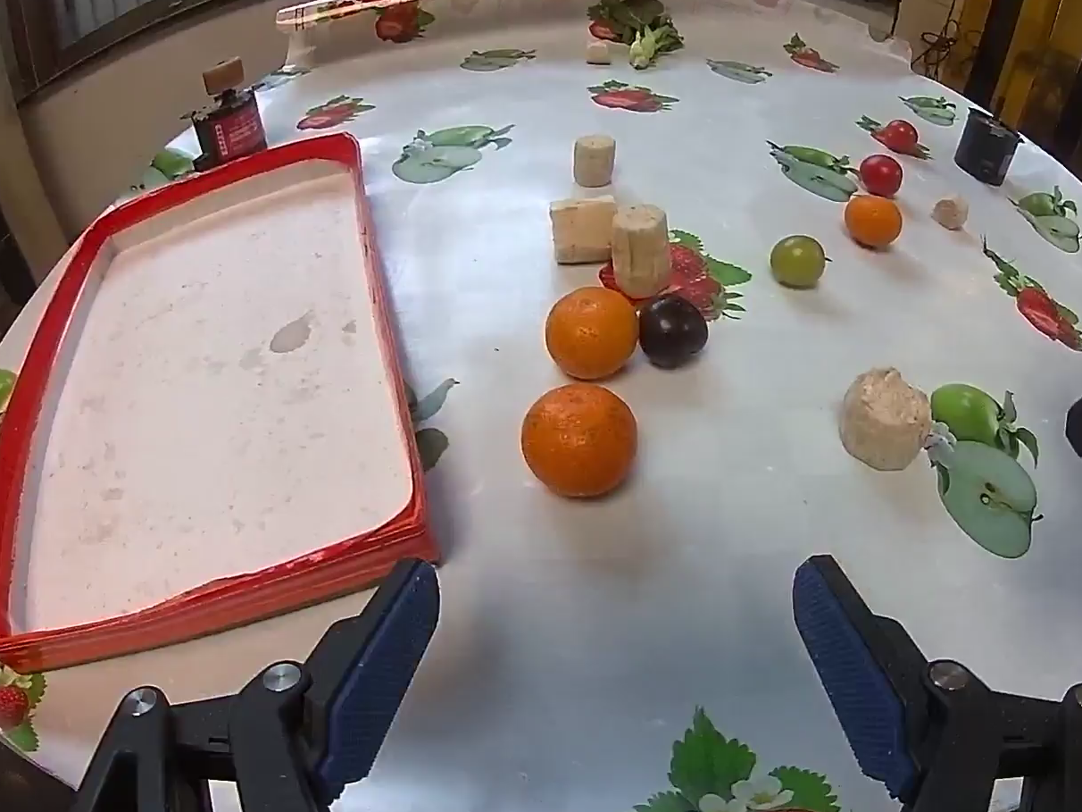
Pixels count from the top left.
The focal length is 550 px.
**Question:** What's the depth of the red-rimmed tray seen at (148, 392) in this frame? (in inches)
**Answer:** About 7in

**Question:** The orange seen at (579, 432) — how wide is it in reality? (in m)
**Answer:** About 0.04m

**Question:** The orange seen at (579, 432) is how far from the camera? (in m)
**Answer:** About 0.16m

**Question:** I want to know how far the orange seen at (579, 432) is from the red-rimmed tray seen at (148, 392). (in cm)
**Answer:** About 21cm

